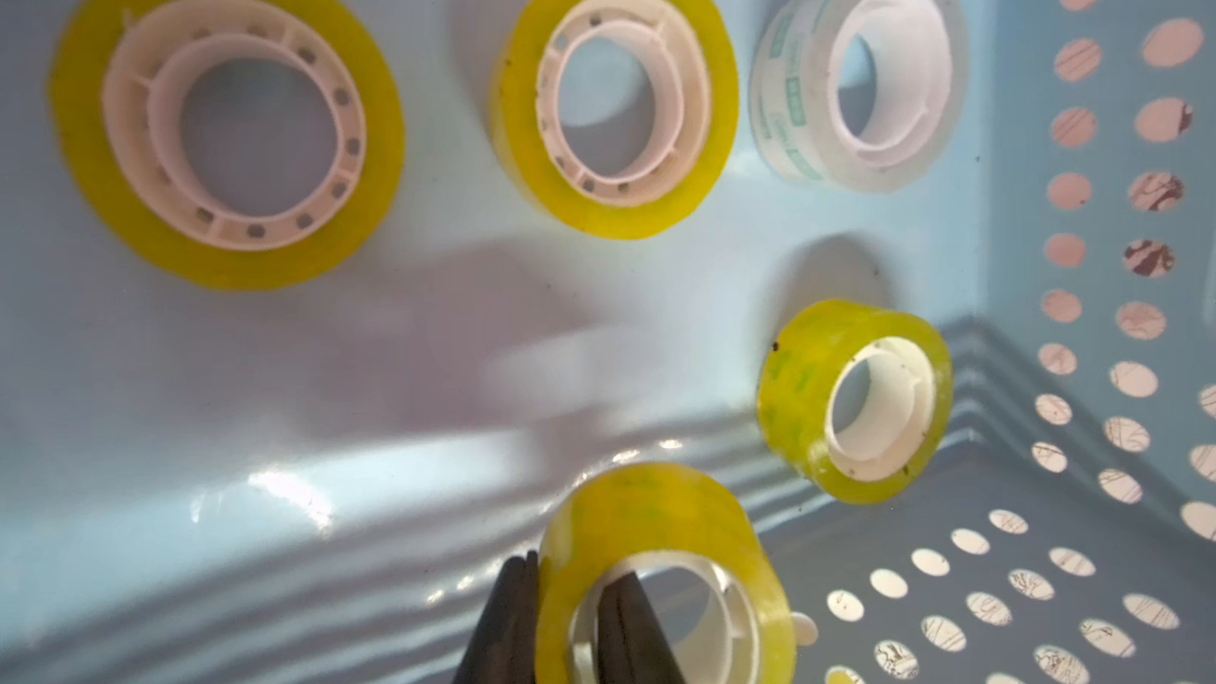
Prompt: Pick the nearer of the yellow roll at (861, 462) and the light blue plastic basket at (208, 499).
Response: The light blue plastic basket

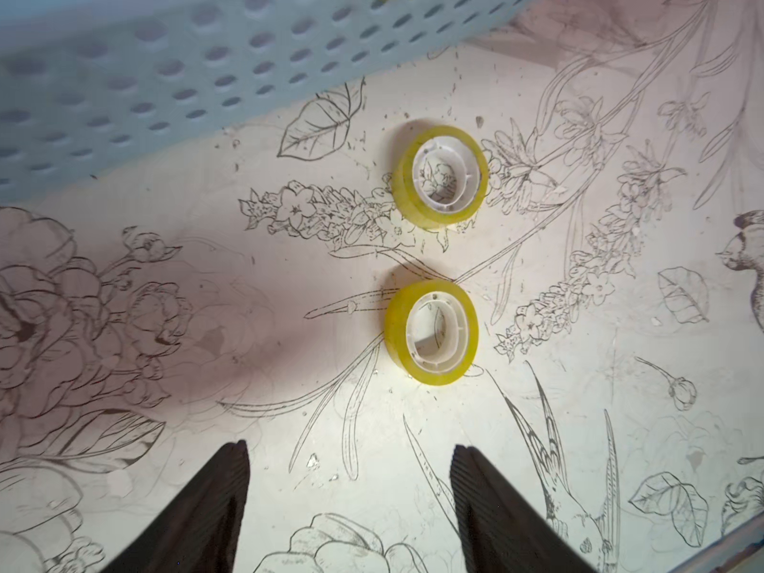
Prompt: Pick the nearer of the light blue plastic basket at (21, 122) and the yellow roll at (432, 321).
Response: The light blue plastic basket

